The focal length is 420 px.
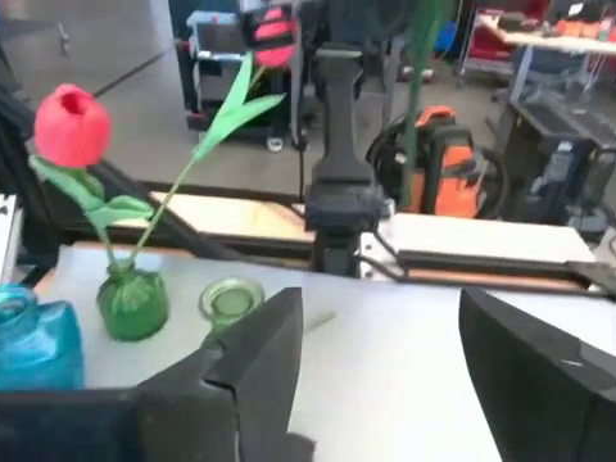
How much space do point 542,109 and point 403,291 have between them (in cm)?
199.6

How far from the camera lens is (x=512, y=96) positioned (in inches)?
105.87

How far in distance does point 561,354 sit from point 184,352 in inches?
16.98

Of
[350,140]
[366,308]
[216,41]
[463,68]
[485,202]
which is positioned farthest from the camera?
[463,68]

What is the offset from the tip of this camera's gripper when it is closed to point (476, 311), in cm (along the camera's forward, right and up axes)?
(-1.7, 1.8, 0.1)

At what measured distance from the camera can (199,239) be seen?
0.507m

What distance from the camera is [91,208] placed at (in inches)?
11.78

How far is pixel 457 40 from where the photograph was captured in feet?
11.775

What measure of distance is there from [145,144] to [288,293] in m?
2.693

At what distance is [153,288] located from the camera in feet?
1.491

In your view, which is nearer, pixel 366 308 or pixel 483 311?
pixel 483 311

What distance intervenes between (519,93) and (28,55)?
12.640ft

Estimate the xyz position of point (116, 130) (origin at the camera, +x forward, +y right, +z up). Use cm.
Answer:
(271.5, -119.8, 63.3)

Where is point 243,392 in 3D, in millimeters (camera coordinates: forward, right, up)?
(63, -9, -24)

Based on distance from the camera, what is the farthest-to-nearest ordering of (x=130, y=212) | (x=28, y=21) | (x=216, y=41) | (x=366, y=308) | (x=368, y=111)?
(x=28, y=21) > (x=368, y=111) > (x=216, y=41) > (x=366, y=308) > (x=130, y=212)

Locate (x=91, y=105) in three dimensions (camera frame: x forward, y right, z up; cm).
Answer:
(21.9, -10.9, 6.3)

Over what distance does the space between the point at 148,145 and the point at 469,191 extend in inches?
73.19

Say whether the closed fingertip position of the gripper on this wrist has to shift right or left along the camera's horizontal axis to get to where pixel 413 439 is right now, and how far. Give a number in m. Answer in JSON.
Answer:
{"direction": "right", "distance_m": 0.077}

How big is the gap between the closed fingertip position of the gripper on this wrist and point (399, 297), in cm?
41.6

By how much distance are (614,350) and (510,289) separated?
0.426 ft

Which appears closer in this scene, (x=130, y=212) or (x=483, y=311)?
(x=483, y=311)

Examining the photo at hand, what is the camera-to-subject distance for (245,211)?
0.656 m

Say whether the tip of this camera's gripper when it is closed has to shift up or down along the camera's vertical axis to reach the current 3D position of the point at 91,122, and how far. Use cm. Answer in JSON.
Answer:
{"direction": "up", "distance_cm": 7.3}

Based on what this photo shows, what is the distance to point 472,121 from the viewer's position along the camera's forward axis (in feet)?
10.073

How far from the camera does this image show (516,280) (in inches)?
20.62

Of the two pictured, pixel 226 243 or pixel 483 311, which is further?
pixel 226 243

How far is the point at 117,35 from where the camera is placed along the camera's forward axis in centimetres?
408.5
